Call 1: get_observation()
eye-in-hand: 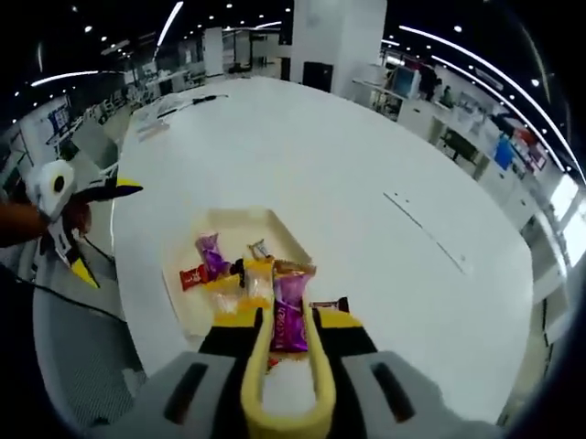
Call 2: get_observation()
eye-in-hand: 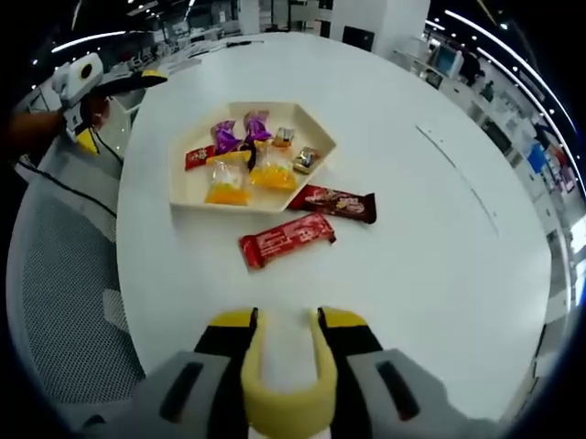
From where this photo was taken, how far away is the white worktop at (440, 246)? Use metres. 0.188
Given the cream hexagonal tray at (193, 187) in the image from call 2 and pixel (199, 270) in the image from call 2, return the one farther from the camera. cream hexagonal tray at (193, 187) in the image from call 2
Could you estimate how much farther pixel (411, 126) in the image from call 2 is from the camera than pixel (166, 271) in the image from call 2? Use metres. 0.141
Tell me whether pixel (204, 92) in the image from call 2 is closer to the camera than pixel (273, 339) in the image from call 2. no
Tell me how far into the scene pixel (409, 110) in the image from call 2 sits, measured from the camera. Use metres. 0.348
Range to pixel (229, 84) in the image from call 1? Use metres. 1.127
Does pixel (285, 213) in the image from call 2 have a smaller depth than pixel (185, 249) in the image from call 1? yes
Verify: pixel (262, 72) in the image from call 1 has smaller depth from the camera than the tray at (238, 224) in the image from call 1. no
